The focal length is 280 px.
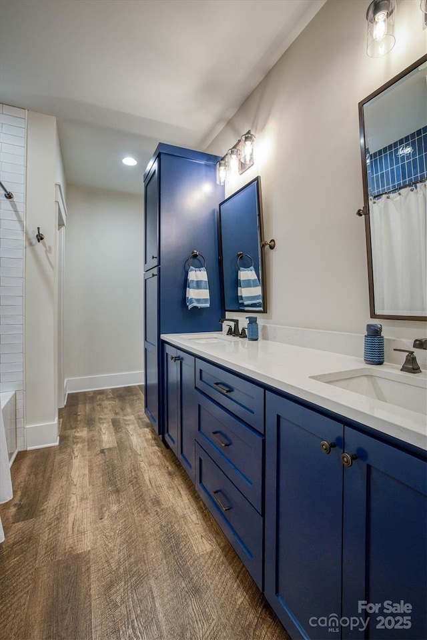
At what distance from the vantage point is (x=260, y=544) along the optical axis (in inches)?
39.3

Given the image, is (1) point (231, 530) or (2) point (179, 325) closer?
(1) point (231, 530)

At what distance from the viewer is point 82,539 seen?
140 centimetres

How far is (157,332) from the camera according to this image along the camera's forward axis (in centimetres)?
230

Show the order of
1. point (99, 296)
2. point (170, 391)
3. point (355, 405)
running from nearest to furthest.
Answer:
1. point (355, 405)
2. point (170, 391)
3. point (99, 296)

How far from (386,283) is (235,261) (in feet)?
4.03

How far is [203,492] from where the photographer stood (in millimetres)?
1493

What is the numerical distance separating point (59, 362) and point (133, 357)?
114cm

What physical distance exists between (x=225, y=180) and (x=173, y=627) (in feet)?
8.68

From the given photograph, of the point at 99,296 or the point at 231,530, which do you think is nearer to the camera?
the point at 231,530

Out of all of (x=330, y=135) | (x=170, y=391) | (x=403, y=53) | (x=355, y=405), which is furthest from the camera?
(x=170, y=391)

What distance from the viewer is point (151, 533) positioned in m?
1.43

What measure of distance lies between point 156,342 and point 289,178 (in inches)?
59.5

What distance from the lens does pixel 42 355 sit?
237cm

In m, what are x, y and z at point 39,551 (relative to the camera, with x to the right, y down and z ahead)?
(-0.81, 1.08, 1.33)

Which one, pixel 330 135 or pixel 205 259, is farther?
pixel 205 259

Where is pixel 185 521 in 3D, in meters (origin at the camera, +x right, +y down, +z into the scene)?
(-0.15, 1.06, 1.51)

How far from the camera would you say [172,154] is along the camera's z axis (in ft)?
7.44

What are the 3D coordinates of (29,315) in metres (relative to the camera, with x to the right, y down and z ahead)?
(-1.51, -0.04, 2.33)

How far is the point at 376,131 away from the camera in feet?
3.89

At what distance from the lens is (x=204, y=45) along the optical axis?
67.5 inches

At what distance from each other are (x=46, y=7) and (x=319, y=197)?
5.81 ft

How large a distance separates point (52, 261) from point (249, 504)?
2321mm
